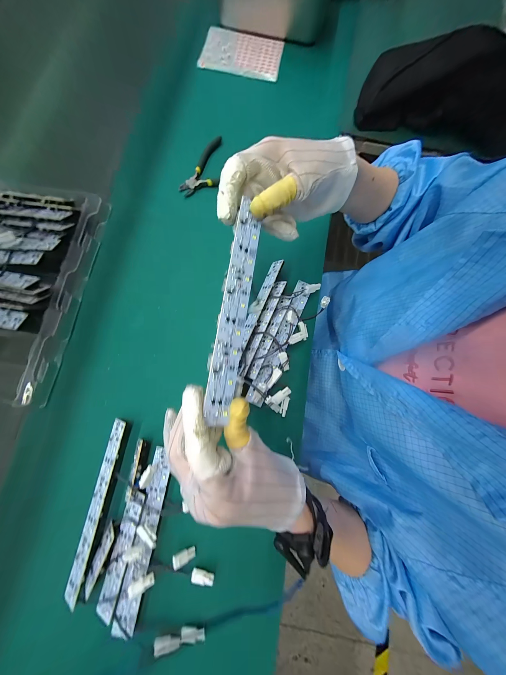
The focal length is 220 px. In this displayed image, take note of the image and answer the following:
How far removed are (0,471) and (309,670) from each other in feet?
4.581

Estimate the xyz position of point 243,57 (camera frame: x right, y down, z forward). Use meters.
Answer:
(-0.020, -0.563, 0.434)

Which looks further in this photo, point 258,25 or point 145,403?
point 258,25

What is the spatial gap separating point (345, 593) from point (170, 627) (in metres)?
0.208

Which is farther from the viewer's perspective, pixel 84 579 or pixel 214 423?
pixel 84 579

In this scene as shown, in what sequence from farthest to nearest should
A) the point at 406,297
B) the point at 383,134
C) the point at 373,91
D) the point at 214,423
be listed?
the point at 383,134 > the point at 373,91 > the point at 406,297 > the point at 214,423

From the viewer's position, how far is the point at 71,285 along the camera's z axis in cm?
30.8

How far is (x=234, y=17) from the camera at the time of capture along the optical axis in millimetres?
421

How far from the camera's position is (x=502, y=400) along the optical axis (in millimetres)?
148

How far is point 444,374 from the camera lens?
0.629 ft

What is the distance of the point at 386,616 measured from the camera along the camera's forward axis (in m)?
0.221

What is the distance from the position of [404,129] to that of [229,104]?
37.2 cm

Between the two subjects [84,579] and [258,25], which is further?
[258,25]

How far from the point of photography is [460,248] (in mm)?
213

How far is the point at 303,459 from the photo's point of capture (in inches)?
13.33

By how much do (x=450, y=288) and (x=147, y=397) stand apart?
378 mm

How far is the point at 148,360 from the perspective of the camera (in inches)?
13.50

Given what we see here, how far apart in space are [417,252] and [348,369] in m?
0.168

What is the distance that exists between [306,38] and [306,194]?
20.99 inches

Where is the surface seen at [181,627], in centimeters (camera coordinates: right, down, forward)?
(-8.2, 33.6, 25.0)

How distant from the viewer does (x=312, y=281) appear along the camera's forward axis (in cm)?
38.6

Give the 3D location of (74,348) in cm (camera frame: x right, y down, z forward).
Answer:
(-25.9, 1.6, 31.3)

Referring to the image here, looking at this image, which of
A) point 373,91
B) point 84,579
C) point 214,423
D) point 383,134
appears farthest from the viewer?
point 383,134
